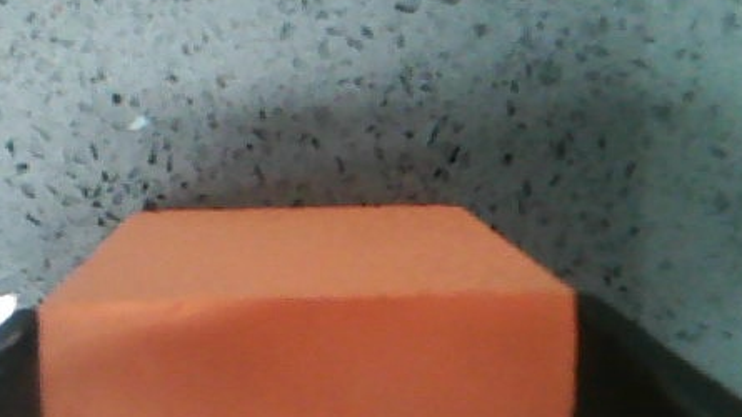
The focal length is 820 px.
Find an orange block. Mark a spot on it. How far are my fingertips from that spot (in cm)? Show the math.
Where the fingertips would meet: at (322, 366), depth ≈ 11.7 cm
Orange block: at (334, 384), depth ≈ 9.2 cm
Forward = object depth − fingertip depth = 9.2 − 11.7 = -2.5 cm
Right of the fingertips ≈ 0.1 cm
Down from the fingertips ≈ -0.5 cm
Total distance = √(forward² + right² + down²) = √((-2.5)² + 0.1² + (-0.5)²) = 2.6 cm
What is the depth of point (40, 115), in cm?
14.8
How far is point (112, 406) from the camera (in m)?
0.090
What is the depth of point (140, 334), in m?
0.090
